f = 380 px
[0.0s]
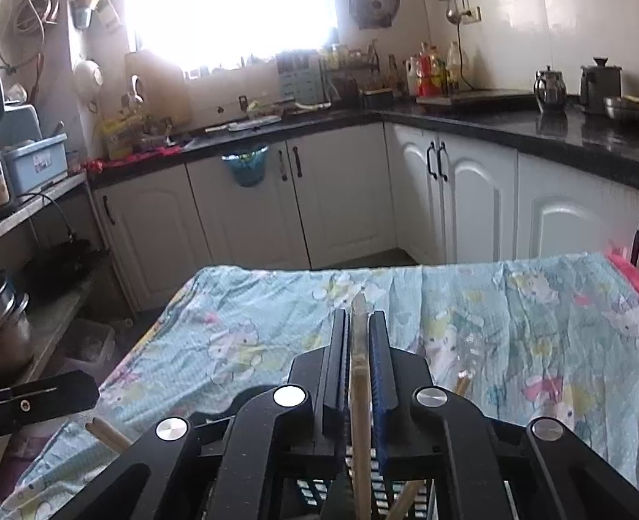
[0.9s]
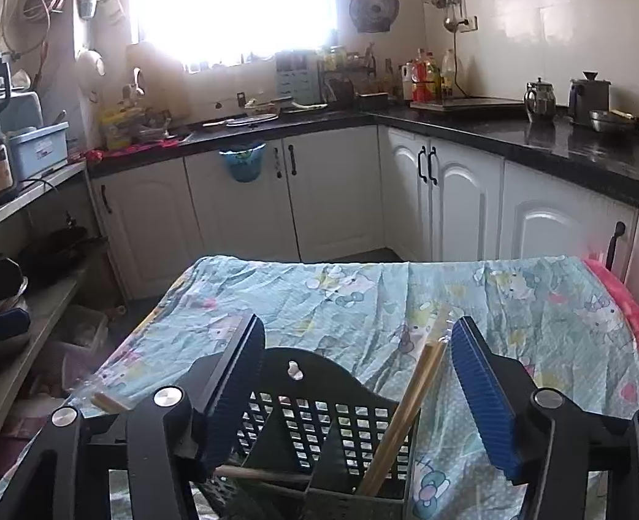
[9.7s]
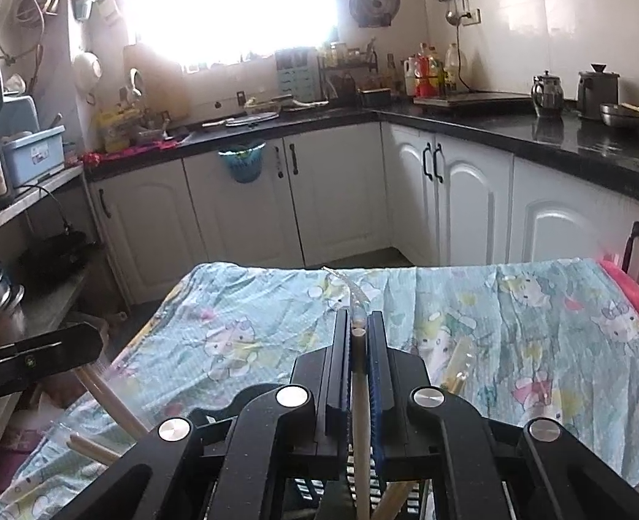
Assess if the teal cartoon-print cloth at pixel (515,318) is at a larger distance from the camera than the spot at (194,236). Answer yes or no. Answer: No.
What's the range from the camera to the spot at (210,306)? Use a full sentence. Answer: The depth at the spot at (210,306) is 60.7 centimetres.
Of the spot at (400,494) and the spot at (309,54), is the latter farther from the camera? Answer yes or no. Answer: Yes.
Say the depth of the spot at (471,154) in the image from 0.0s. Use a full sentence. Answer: Relative to the camera, the spot at (471,154) in the image from 0.0s sits at a depth of 93.2 centimetres.
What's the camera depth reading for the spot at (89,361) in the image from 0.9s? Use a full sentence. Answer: The spot at (89,361) in the image from 0.9s is at a depth of 101.9 centimetres.
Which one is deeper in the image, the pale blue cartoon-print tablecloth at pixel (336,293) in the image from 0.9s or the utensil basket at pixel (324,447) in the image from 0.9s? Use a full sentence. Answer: Between the utensil basket at pixel (324,447) in the image from 0.9s and the pale blue cartoon-print tablecloth at pixel (336,293) in the image from 0.9s, the greater distance from the camera belongs to the pale blue cartoon-print tablecloth.
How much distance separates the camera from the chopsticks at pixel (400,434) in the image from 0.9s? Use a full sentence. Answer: In camera coordinates, the chopsticks at pixel (400,434) in the image from 0.9s has a depth of 22.9 centimetres.
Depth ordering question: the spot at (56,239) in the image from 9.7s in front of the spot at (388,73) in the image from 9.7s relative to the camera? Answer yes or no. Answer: Yes.
